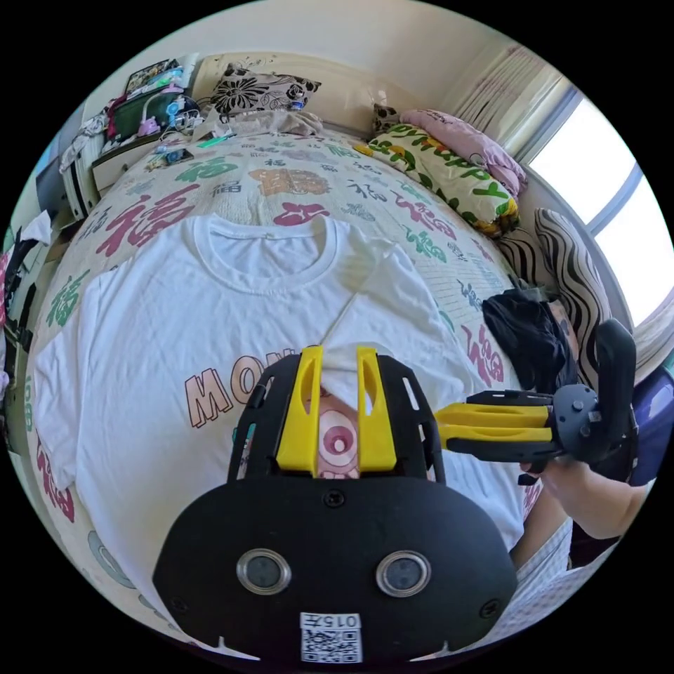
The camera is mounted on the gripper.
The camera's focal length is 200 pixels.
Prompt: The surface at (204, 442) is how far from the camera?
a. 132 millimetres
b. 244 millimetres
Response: a.

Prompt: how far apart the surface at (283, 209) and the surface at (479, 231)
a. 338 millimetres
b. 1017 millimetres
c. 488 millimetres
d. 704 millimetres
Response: b.

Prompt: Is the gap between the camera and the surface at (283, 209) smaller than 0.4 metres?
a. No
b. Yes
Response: b.

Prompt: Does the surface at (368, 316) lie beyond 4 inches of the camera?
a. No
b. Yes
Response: b.

